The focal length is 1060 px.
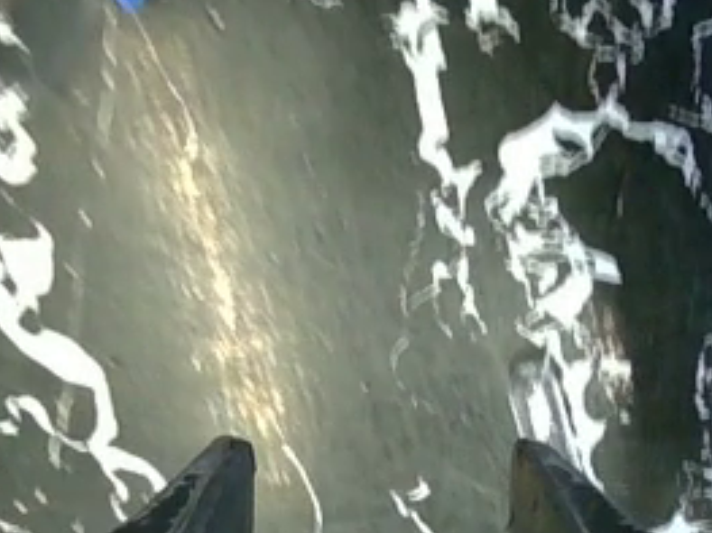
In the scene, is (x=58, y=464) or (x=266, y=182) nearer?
(x=266, y=182)

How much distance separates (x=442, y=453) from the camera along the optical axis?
27.5 cm

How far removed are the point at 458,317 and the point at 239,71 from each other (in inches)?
3.10

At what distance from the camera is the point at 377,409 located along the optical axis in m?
0.275

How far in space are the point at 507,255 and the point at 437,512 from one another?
0.250 ft

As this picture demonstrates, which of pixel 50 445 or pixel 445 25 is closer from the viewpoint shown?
pixel 445 25

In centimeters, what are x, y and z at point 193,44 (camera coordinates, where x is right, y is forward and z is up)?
(-3.7, 25.1, 5.1)

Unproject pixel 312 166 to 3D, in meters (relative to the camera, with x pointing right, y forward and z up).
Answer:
(-0.010, 0.255, 0.024)

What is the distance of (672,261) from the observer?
0.245 m

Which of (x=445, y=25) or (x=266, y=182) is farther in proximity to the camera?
(x=266, y=182)

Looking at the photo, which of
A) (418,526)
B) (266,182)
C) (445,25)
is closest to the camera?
(445,25)

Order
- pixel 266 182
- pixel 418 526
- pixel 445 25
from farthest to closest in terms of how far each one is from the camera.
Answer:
pixel 418 526
pixel 266 182
pixel 445 25

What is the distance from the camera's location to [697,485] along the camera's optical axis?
264 millimetres

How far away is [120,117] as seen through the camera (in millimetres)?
261

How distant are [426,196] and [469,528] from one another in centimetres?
9.3

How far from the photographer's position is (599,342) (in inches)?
10.07

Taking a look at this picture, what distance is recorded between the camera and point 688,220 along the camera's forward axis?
24.1 centimetres

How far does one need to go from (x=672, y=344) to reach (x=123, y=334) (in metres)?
0.141

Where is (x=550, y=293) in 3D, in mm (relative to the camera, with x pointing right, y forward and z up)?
(47, 254, -7)

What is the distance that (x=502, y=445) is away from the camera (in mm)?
271

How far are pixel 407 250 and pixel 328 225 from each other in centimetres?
2.0

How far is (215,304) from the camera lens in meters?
0.273

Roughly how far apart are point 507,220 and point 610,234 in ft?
0.079
